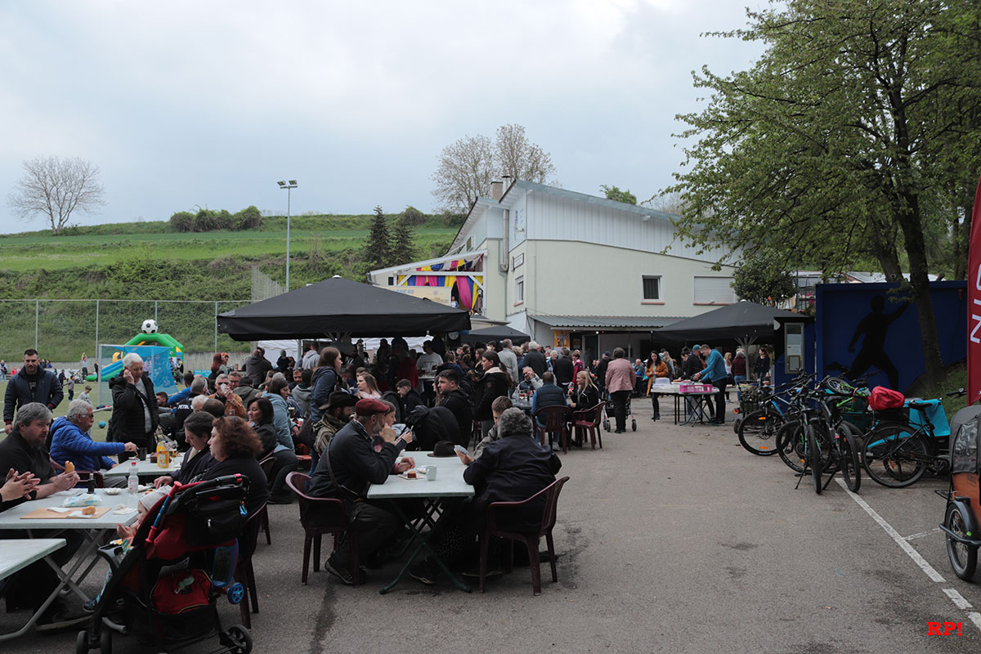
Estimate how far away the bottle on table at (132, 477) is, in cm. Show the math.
Edge pixels: (134, 460), (132, 494)
Physical span ≈ 24.1 cm
Span in pixels = √((134 − 132)² + (494 − 460)²) = 34 px
Focal length ≈ 750 px
Distance = focal length × physical span / span in pixels = 750 × 24.1 / 34 = 531.6 cm
